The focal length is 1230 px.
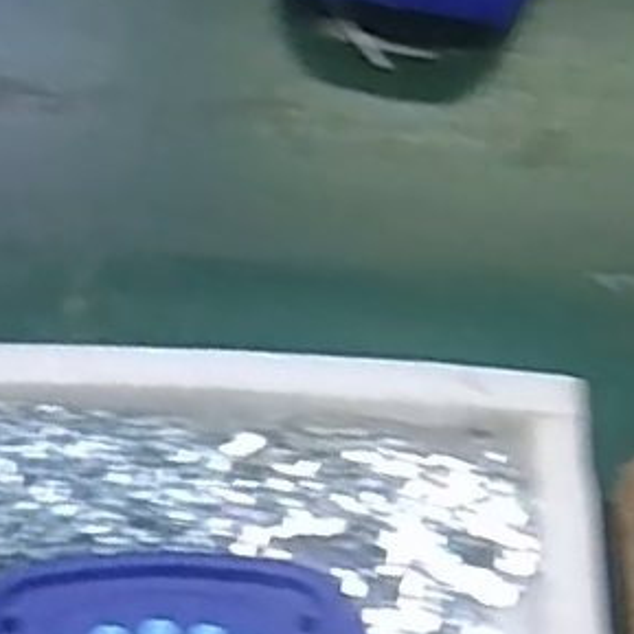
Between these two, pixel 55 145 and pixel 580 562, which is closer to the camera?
pixel 580 562

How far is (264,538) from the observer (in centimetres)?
52.0

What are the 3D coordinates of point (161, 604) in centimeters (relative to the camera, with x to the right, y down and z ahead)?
(-5.9, 10.9, 46.9)

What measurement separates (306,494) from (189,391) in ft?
0.227

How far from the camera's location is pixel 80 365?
0.539 metres

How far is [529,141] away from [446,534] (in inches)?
9.70

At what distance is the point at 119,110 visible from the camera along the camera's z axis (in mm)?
658

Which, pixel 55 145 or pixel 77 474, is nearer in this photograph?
pixel 77 474

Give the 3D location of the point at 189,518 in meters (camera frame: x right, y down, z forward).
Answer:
(-0.054, 0.085, 0.522)

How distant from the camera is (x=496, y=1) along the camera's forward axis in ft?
2.187

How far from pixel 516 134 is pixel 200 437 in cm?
25.3

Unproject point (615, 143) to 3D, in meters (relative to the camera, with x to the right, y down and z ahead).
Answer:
(0.160, -0.093, 0.659)

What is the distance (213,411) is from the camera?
545 mm

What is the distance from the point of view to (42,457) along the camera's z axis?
52.9cm

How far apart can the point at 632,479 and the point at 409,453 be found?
0.096 metres

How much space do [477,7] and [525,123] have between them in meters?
0.067

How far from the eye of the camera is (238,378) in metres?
0.543

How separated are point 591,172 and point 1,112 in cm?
31.8

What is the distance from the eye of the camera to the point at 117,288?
2.008 ft

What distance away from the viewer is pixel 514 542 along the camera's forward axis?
0.511m

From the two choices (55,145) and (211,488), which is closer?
(211,488)
